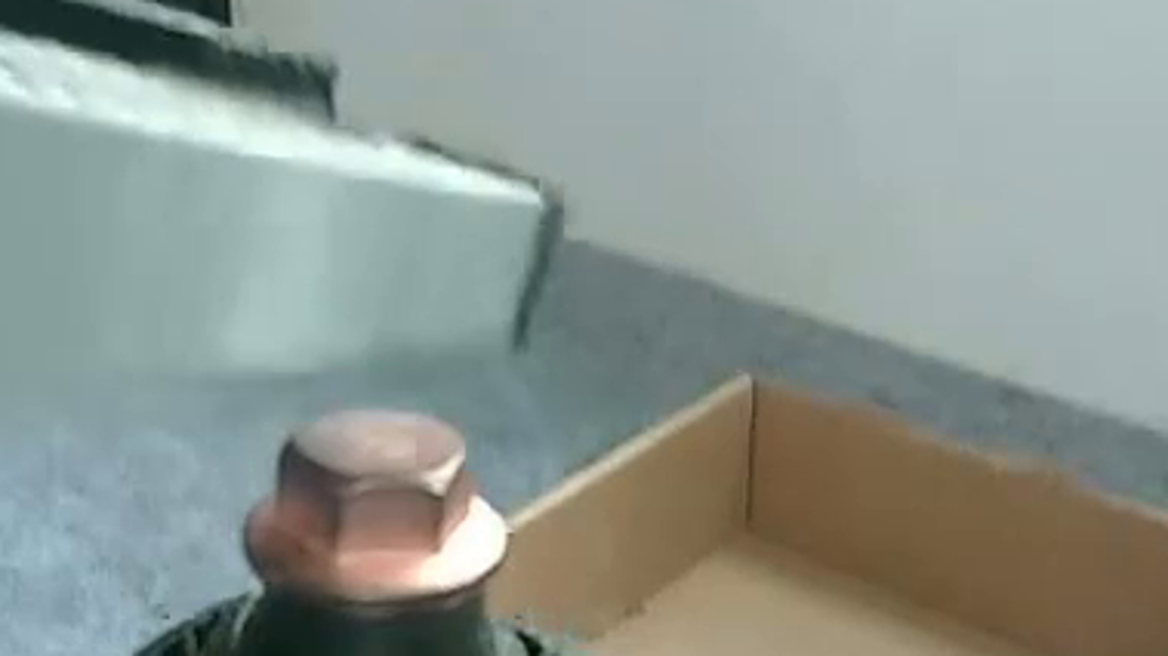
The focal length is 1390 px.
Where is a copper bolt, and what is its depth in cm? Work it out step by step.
Pixel: (371, 518)
Opposite edges: (375, 411), (375, 602)
Size in pixels = 602 − 411 = 191 px
Actual size ≈ 1.6 cm
Depth = focal length × actual size ÷ size in pixels = 1390 × 1.6 ÷ 191 = 11.6 cm
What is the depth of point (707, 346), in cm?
53.1
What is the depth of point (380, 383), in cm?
50.7
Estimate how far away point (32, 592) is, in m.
0.388
